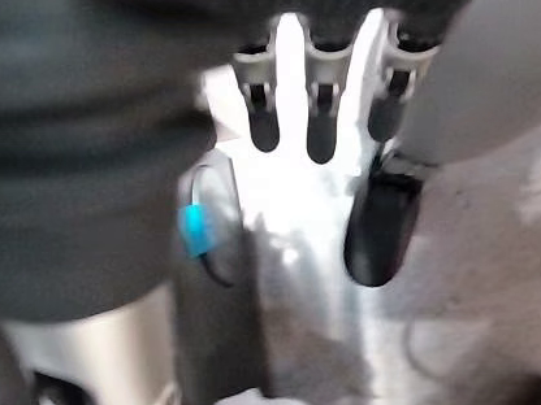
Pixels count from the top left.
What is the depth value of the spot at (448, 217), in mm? About 487 mm.
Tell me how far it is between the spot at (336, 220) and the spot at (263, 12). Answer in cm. About 46.3 cm.
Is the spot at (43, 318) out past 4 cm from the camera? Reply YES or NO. YES
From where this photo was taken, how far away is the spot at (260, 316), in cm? Looks like 51.8 cm.
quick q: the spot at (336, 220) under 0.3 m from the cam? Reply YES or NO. NO
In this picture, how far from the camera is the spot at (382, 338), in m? Looks like 0.496 m.
